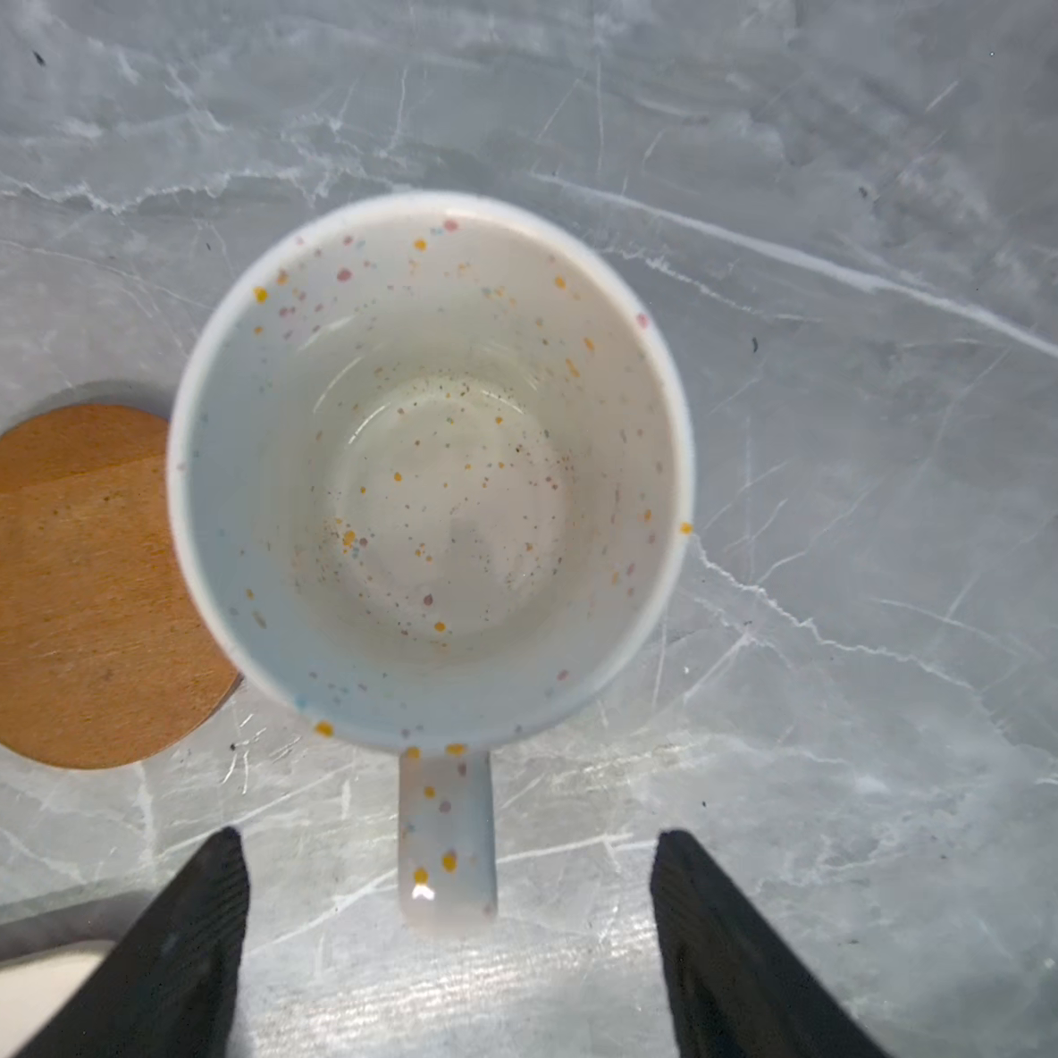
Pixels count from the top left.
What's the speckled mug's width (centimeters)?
8.7

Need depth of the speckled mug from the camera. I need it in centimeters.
19.1

